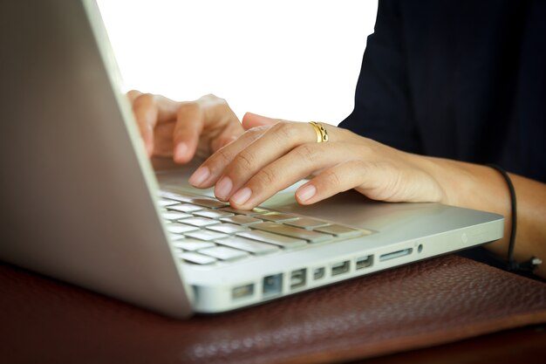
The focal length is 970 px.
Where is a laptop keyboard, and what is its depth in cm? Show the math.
Location: (240, 230)
Edge pixels: (167, 224), (369, 233)
Size in pixels = √((369 − 167)² + (233 − 224)²) = 202 px
Real size ≈ 13.6 cm
Depth = focal length × real size / size in pixels = 970 × 13.6 / 202 = 65.3 cm
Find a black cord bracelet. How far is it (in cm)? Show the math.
Location: (514, 230)
Edge pixels: (501, 167), (522, 271)
Size in pixels = √((522 − 501)² + (271 − 167)²) = 106 px
Real size ≈ 8.8 cm
Depth = focal length × real size / size in pixels = 970 × 8.8 / 106 = 80.5 cm
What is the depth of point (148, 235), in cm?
52.9
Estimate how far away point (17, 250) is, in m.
0.619
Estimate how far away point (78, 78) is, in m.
0.514
